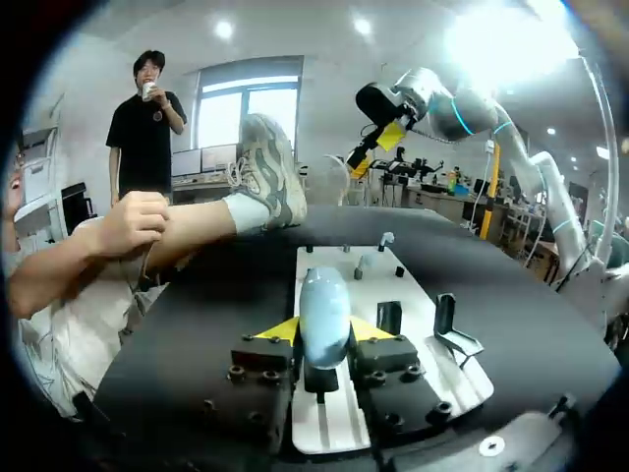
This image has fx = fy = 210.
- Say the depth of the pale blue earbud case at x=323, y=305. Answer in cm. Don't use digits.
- nine centimetres
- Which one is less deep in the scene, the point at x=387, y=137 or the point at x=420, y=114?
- the point at x=387, y=137
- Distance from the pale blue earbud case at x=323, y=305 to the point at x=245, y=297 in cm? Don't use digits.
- sixteen centimetres
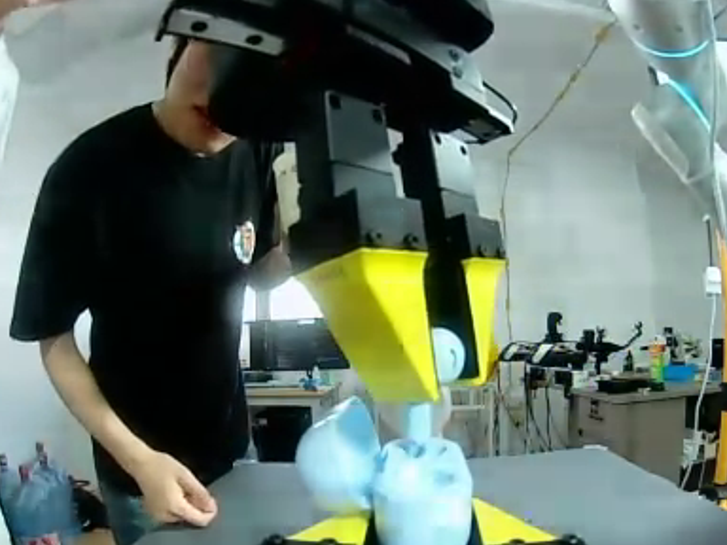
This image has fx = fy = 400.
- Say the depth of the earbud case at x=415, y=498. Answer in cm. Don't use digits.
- eight centimetres
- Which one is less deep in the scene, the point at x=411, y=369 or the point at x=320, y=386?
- the point at x=411, y=369
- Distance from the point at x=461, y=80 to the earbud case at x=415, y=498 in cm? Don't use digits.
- twelve centimetres
